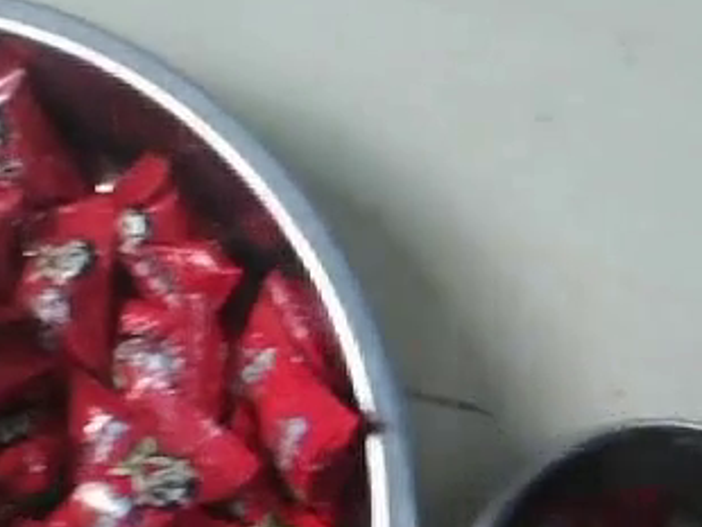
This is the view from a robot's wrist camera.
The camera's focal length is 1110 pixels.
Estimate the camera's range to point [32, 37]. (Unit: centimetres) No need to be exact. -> 25
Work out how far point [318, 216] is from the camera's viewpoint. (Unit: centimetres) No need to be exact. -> 23
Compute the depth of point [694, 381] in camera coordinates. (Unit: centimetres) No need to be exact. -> 25
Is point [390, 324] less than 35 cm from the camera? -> Yes
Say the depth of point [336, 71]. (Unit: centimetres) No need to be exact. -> 28
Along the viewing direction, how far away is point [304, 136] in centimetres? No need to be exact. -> 27
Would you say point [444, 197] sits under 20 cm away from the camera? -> No
